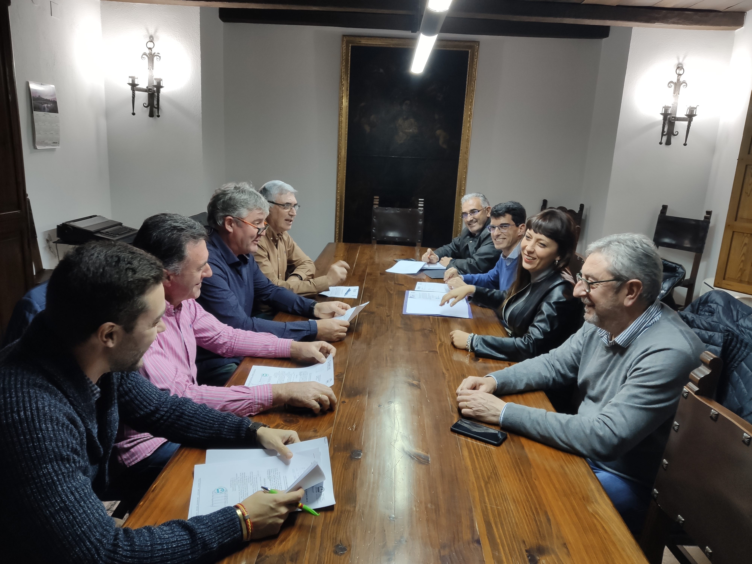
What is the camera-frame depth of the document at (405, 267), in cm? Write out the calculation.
Edges: (386, 270), (425, 263)
Physical size across the line of sight ≈ 26.3 cm
Size in the image = √((425 - 386)² + (270 - 263)²) = 40 px
Focal length ≈ 590 px
Depth = focal length · physical size / size in the image = 590 · 26.3 / 40 = 387.9 cm
